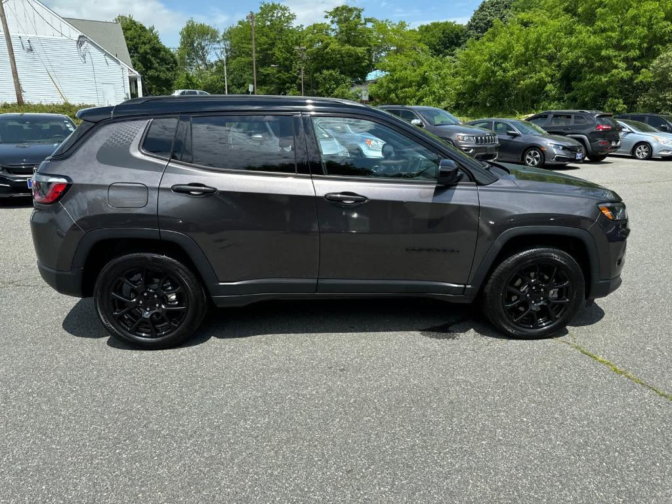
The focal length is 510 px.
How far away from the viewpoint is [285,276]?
12.1ft

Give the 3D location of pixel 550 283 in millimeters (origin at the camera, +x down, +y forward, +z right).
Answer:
(237, 3822, 1594)

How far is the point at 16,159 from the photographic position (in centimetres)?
860

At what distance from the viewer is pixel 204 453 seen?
8.50 feet

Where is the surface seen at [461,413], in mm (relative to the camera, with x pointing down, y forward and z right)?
(920, 2934, 717)

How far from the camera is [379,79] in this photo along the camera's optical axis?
152 feet

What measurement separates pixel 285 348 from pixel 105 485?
160 centimetres

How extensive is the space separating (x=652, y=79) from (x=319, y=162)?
1139 inches

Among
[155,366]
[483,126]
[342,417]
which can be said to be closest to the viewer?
[342,417]

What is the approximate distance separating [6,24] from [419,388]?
99.5 ft

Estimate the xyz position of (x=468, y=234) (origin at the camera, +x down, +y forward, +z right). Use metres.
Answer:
(-0.12, 3.66, 0.94)

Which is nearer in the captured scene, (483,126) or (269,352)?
(269,352)

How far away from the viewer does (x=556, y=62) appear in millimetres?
33094

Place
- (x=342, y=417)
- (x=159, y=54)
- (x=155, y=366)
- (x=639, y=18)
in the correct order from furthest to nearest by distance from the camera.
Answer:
(x=159, y=54) → (x=639, y=18) → (x=155, y=366) → (x=342, y=417)

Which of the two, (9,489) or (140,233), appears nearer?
(9,489)

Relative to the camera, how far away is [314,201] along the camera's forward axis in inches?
139

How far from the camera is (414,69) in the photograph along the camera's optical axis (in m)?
43.5

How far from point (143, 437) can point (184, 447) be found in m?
0.25

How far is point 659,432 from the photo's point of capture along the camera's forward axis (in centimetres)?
275

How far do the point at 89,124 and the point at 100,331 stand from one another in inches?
62.5

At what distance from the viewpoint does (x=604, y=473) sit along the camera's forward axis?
2.45 metres

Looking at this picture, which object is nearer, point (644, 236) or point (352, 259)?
point (352, 259)

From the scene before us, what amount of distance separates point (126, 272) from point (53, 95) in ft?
131
